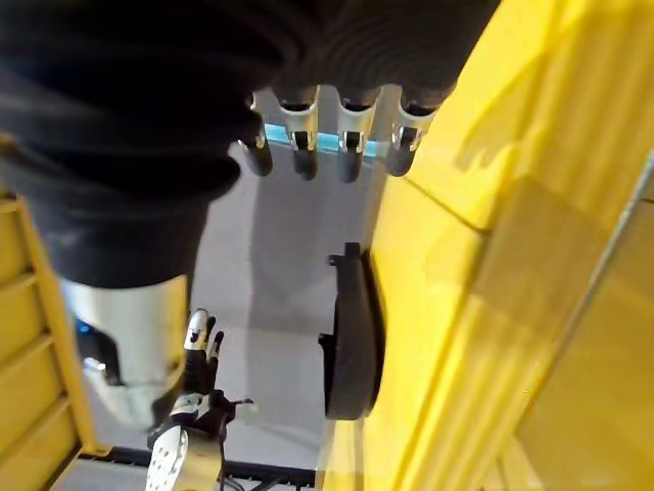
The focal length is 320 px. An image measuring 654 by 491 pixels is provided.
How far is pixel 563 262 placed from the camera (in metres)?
0.145

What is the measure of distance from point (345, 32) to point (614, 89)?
121mm

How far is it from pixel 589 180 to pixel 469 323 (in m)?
0.079

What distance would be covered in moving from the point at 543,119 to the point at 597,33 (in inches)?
1.27

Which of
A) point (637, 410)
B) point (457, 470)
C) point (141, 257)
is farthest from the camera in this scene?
point (457, 470)

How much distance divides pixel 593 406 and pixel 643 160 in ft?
0.347

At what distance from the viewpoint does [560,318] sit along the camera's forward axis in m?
0.152

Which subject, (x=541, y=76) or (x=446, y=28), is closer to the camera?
(x=446, y=28)

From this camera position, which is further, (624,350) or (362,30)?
(624,350)

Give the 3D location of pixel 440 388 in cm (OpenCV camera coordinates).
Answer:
(7.1, 7.0, 17.8)

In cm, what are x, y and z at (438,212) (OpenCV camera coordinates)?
(8.2, -3.2, 20.8)

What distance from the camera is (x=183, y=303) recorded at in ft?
0.264

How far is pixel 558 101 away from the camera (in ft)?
0.409

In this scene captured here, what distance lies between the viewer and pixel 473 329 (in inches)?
6.38

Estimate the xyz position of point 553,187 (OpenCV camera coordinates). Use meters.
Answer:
(0.101, -0.031, 0.136)

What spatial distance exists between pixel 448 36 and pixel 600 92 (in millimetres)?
96

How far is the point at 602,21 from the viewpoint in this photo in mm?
113

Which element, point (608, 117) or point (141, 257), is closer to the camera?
point (141, 257)

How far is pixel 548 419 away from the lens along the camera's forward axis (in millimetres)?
164

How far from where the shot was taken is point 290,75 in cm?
8.0

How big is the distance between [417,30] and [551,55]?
9.4cm

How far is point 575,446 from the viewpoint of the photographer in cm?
14.7

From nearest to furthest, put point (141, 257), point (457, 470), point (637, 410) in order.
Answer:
1. point (141, 257)
2. point (637, 410)
3. point (457, 470)
